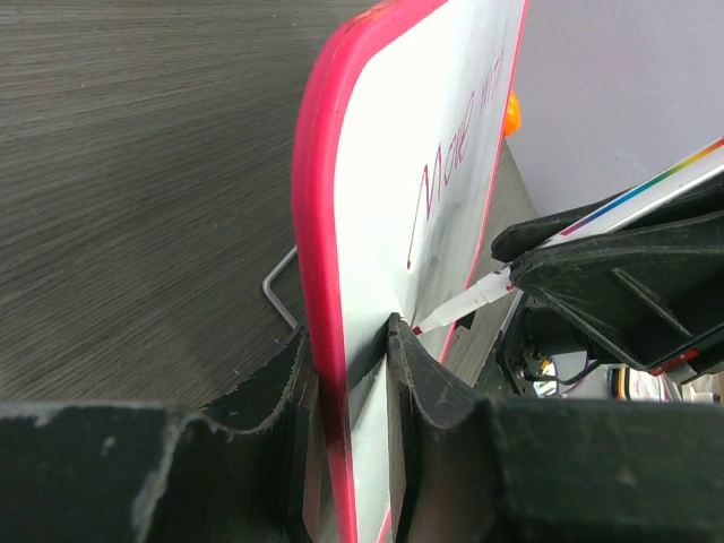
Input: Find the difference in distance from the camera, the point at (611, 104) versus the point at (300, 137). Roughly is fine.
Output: 59 centimetres
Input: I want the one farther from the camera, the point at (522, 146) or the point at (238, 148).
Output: The point at (522, 146)
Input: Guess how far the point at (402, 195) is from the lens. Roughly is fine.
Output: 12 centimetres
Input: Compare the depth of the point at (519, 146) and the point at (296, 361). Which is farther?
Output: The point at (519, 146)
